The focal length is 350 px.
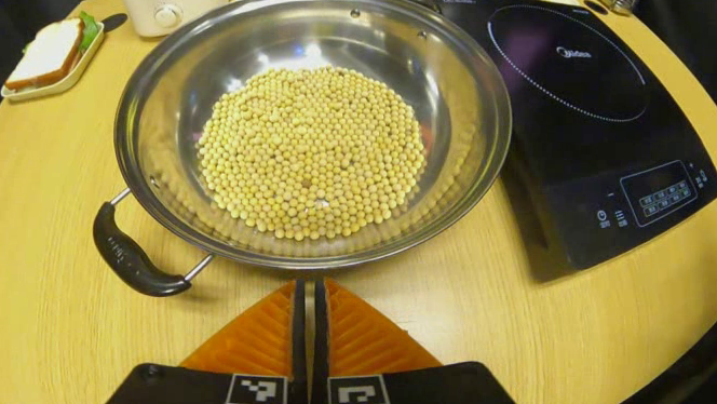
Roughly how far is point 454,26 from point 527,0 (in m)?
0.201

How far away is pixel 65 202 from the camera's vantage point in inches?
8.52

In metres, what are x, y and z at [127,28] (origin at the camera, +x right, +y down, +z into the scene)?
(-0.313, -0.255, 0.335)

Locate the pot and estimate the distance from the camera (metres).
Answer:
(312, 124), 0.247 metres

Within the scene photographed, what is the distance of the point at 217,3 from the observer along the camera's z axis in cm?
31.4

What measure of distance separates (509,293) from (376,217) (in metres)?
0.107

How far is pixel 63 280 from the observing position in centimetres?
18.5

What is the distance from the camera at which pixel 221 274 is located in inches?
8.12

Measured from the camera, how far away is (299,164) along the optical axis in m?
0.234

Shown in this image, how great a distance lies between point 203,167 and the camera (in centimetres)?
22.2

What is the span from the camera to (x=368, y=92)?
26.0 cm

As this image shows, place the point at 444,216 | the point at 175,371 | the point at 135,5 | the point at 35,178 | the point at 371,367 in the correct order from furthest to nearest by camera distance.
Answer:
the point at 135,5
the point at 35,178
the point at 444,216
the point at 371,367
the point at 175,371

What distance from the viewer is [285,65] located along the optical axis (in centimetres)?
25.7

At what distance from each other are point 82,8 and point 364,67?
567 millimetres

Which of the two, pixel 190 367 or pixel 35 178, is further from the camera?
pixel 35 178

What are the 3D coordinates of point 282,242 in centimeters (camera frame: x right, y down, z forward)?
(-4.5, 2.9, 20.4)

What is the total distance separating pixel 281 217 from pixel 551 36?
31.6cm

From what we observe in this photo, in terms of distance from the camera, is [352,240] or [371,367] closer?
[371,367]
